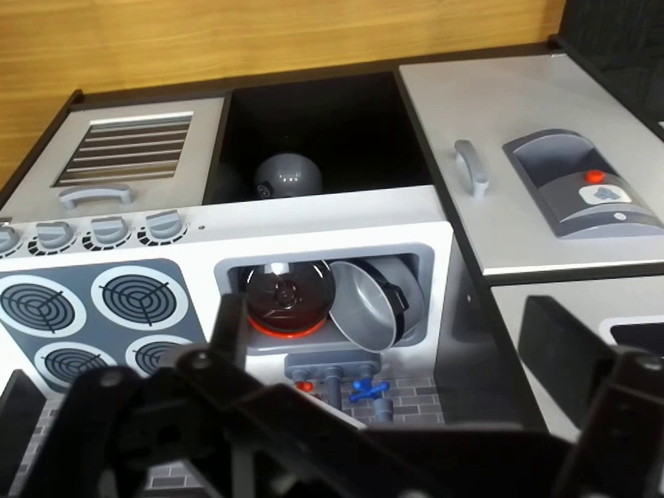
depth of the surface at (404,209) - 0.602 m
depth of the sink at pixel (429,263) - 0.596 m
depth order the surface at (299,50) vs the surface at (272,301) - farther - the surface at (299,50)
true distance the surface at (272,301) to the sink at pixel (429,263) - 0.197 m
